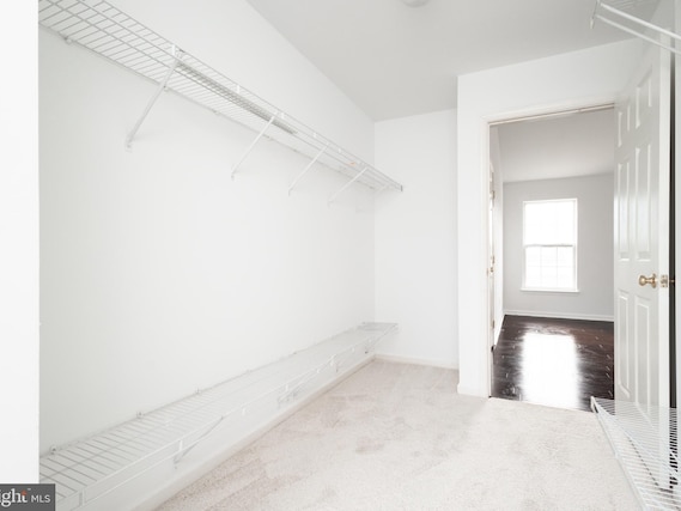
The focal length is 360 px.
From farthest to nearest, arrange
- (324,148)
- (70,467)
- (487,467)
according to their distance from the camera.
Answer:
(324,148)
(487,467)
(70,467)

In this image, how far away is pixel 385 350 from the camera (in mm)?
3767

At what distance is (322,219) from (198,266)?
1.27m

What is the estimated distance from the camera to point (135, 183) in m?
1.50

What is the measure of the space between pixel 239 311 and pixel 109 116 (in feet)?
3.60

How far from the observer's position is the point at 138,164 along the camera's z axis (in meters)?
1.51

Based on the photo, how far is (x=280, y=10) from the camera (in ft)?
7.04

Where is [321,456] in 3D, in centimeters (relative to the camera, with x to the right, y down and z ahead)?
(-10, 108, 193)

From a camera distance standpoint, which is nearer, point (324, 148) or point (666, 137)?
point (666, 137)

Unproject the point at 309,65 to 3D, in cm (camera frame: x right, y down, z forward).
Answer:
(-23, -142, 269)

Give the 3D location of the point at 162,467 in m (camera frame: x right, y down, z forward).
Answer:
(-0.78, 0.93, 1.61)

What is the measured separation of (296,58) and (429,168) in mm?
1671

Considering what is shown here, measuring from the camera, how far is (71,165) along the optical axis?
1.29 m

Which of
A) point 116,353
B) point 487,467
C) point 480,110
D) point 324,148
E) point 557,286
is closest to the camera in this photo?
point 116,353

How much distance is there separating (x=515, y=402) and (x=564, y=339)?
9.16ft

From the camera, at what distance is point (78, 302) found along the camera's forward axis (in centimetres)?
131

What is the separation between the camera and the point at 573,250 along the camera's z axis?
6.43m

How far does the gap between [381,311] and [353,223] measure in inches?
40.9

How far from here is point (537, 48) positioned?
2477 millimetres

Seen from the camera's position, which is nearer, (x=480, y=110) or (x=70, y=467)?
(x=70, y=467)

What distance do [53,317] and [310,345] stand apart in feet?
5.55

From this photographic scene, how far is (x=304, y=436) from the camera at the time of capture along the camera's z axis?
2162 mm

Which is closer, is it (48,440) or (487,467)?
(48,440)
